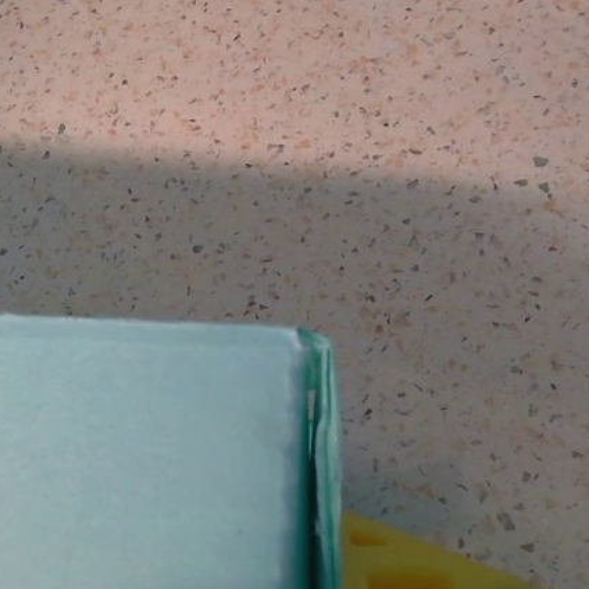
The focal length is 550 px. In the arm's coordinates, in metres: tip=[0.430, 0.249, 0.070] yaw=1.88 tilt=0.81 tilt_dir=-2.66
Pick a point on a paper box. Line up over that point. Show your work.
Paper box: pixel (82, 492)
Where the gripper would land: (304, 540)
Gap right in the picture ≈ -0.015 m
Gap up in the picture ≈ 0.006 m
Picture right, in the arm's axes = (cos(yaw), sin(yaw)) = (cos(1.88), sin(1.88)) = (-0.304, 0.953)
Picture up, in the arm's axes = (-sin(yaw), cos(yaw)) = (-0.953, -0.304)
Move = gap right × picture right + gap up × picture up = -0.015 × (-0.304, 0.953) + 0.006 × (-0.953, -0.304) = (-0.001, -0.016) m
Target = tip + move = (0.430, 0.249) + (-0.001, -0.016) = (0.429, 0.233) m
Length of the move = √((-0.001)² + (-0.016)²) = 0.016 m
Lined up already (within 0.02 m)? 0.016 < 0.02, so yes
